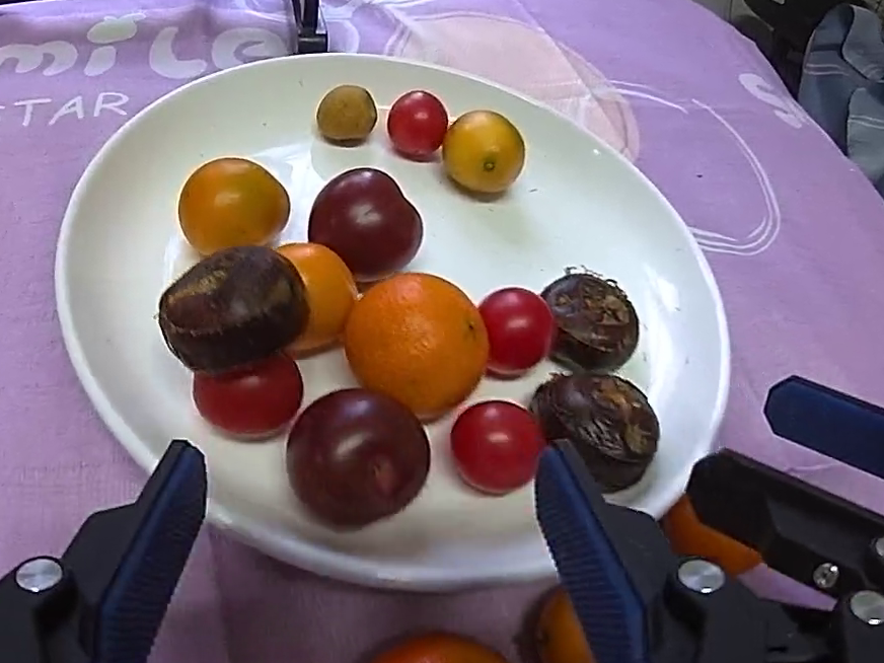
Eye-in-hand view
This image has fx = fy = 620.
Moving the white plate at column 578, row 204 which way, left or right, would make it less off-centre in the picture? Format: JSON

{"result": "left"}

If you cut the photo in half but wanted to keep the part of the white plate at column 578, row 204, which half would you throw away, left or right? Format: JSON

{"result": "left"}

